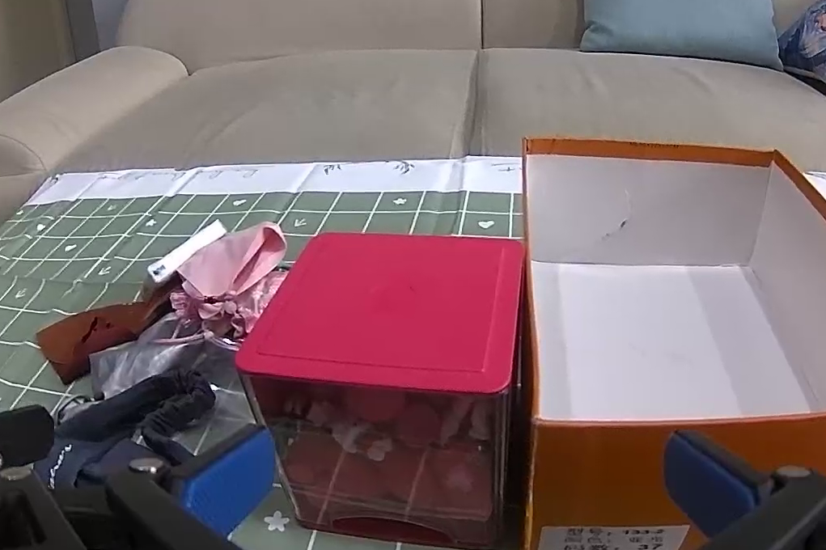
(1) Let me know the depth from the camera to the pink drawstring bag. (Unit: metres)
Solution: 0.389m
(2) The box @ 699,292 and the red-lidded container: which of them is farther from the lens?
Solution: The box
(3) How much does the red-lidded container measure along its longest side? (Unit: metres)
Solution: 0.159m
